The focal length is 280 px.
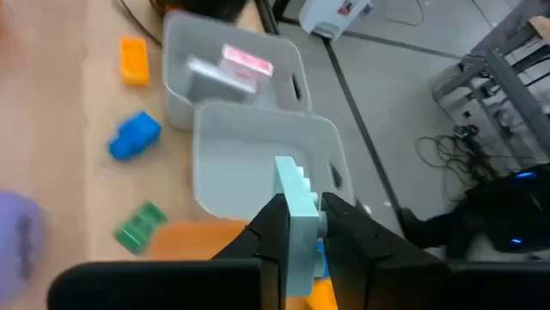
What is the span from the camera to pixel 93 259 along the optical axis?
0.276 m

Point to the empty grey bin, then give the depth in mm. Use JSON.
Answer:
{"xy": [232, 176], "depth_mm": 381}

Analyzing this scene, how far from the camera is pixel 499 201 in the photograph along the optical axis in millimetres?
1803

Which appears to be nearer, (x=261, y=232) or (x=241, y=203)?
(x=261, y=232)

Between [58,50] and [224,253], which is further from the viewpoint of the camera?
[58,50]

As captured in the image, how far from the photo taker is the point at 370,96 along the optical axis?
2081mm

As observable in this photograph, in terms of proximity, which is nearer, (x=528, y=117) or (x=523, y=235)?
(x=523, y=235)

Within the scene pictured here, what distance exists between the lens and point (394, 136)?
199.3 centimetres

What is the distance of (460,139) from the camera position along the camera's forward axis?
2.344 meters

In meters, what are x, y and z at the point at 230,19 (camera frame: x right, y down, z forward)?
(-0.072, -0.216, 0.434)

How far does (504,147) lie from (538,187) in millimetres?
736

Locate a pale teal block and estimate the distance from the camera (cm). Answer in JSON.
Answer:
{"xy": [296, 207], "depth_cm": 9.1}

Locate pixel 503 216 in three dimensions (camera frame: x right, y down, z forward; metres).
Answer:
(1.452, 0.383, 1.751)

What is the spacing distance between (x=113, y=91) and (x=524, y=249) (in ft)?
7.559

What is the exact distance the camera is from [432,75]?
8.805 ft

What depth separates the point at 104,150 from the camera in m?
0.325

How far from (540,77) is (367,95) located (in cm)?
128.7

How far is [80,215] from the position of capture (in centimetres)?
28.7

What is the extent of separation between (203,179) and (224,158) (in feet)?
0.148
